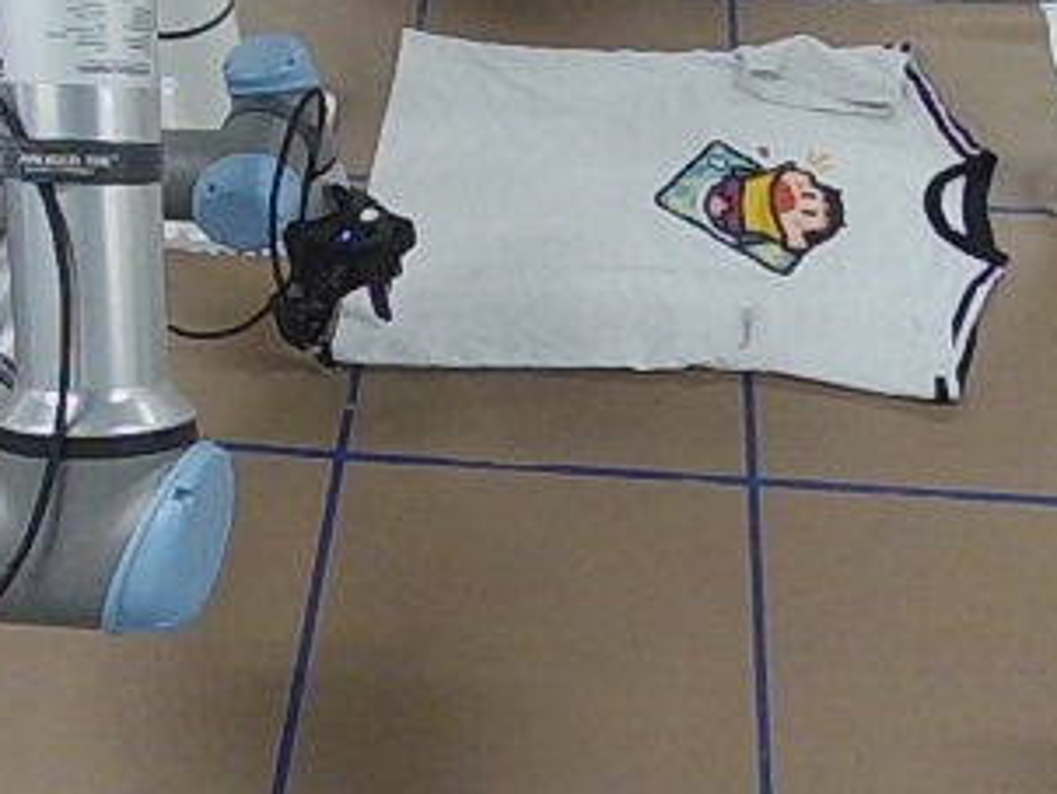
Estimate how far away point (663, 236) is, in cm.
142.9
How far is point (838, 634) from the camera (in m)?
1.14
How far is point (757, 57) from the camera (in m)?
1.59
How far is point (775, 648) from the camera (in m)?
1.14
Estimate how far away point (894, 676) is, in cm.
112.0
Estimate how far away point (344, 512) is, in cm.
122.0
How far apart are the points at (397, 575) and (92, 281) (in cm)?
52.4
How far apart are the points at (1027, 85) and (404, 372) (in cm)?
87.3
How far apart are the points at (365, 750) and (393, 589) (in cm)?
15.6
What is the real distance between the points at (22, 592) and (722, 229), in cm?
93.6
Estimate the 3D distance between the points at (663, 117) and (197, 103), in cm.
54.2
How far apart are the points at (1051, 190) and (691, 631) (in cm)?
72.3
